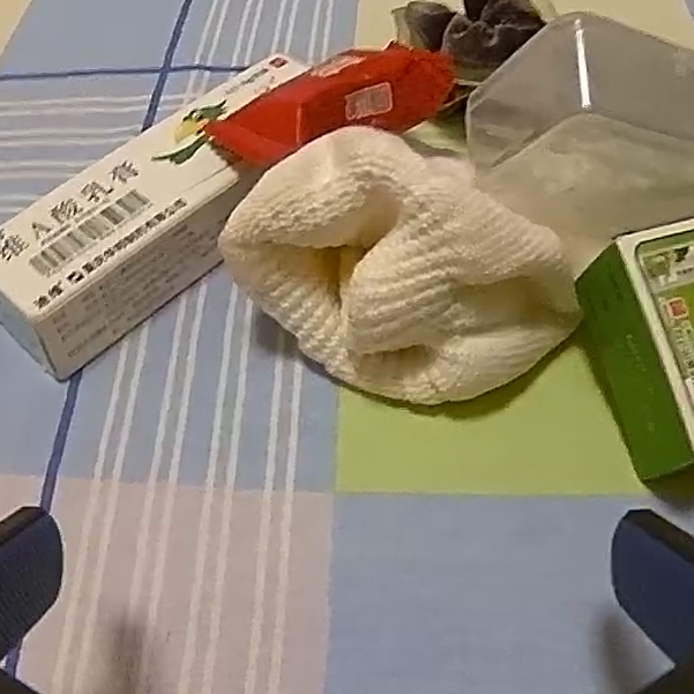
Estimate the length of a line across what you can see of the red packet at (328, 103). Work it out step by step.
Physical size ≈ 7.1 cm
Edge pixels: (208, 137), (451, 70)
Size in the image = √((451 - 208)² + (137 - 70)²) = 252 px
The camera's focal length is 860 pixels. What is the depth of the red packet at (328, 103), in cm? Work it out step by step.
Depth = focal length · physical size / size in the image = 860 · 7.1 / 252 = 24.2 cm
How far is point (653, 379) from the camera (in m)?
0.187
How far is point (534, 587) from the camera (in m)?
0.187
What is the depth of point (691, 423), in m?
0.178
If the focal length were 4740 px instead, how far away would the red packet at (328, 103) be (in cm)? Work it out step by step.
Depth = focal length · physical size / size in the image = 4740 · 7.1 / 252 = 133.5 cm
